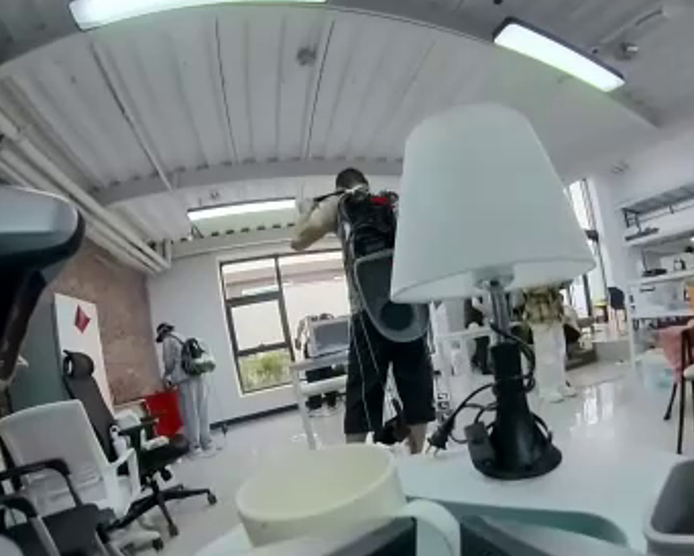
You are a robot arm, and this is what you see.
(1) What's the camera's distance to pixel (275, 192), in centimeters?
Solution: Approximately 406.7 cm.
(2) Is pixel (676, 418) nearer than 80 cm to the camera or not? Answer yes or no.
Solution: No.
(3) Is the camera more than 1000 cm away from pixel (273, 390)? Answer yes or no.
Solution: No.
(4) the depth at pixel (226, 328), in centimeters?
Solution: That's 497.9 cm.
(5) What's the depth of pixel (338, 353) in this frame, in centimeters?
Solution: About 212.0 cm from the camera.
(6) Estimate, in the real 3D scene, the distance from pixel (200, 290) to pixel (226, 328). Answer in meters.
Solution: Around 0.740 m.
